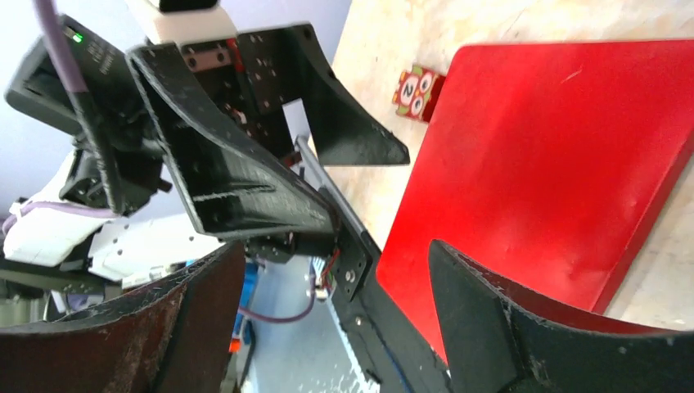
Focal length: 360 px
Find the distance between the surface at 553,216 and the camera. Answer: 22.4 centimeters
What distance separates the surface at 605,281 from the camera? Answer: 19.2 centimeters
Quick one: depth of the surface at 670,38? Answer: 18.8 centimeters
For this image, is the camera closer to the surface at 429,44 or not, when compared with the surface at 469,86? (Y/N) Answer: N
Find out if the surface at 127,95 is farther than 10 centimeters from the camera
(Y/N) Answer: Y
